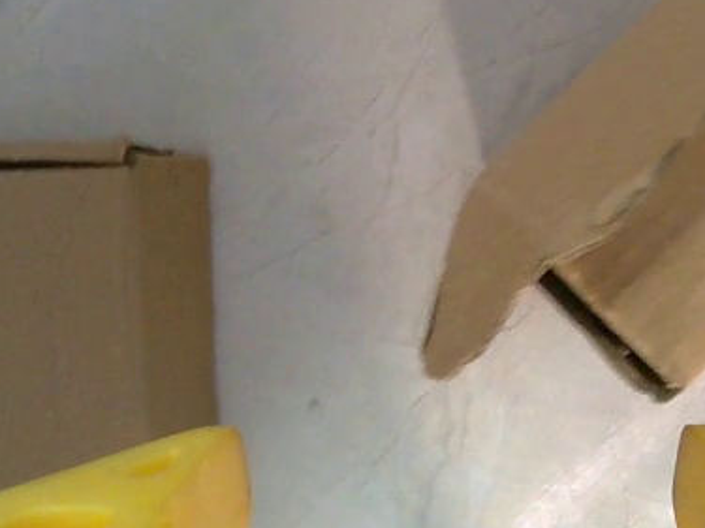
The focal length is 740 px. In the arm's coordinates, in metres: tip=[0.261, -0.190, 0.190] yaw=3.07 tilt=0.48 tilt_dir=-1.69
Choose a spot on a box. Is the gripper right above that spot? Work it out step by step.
Box: pixel (38, 277)
Where the gripper would land: (448, 296)
Offset right in the image: about -0.123 m
Offset up in the image: about 0.013 m
Image right, in the arm's axes = (cos(yaw), sin(yaw)) = (cos(3.07), sin(3.07)) = (-0.997, 0.072)
Image up, in the arm's axes = (-sin(yaw), cos(yaw)) = (-0.072, -0.997)
Move = offset right * image right + offset up * image up = -0.123 * (-0.997, 0.072) + 0.013 * (-0.072, -0.997) = (0.122, -0.022) m
Goal = tip + move = (0.261, -0.190) + (0.122, -0.022) = (0.383, -0.212) m
Distance to move = sqrt(0.122^2 + (-0.022)^2) = 0.124 m
Lined up (within 0.02 m)? 0.124 >= 0.02, so no
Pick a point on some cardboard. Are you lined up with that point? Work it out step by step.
Cardboard: pixel (702, 160)
Where the gripper would land: (448, 296)
Offset right in the image: about 0.039 m
Offset up in the image: about 0.040 m
Image right, in the arm's axes = (cos(yaw), sin(yaw)) = (cos(3.07), sin(3.07)) = (-0.997, 0.072)
Image up, in the arm's axes = (-sin(yaw), cos(yaw)) = (-0.072, -0.997)
Move = offset right * image right + offset up * image up = 0.039 * (-0.997, 0.072) + 0.040 * (-0.072, -0.997) = (-0.042, -0.037) m
Goal = tip + move = (0.261, -0.190) + (-0.042, -0.037) = (0.219, -0.227) m
Distance to move = sqrt((-0.042)^2 + (-0.037)^2) = 0.056 m
Lined up (within 0.02 m)? 0.056 >= 0.02, so no
